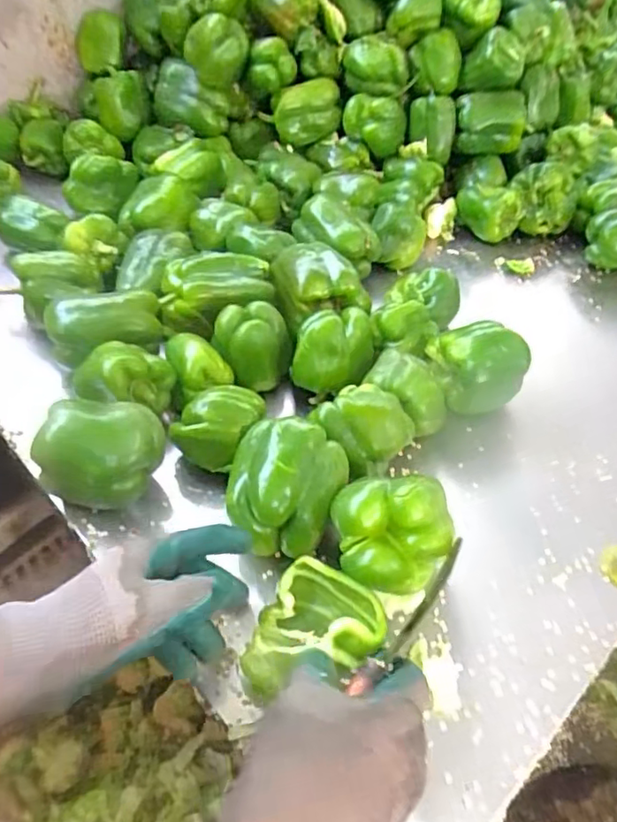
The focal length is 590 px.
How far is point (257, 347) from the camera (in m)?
0.60
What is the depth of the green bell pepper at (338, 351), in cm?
62.4
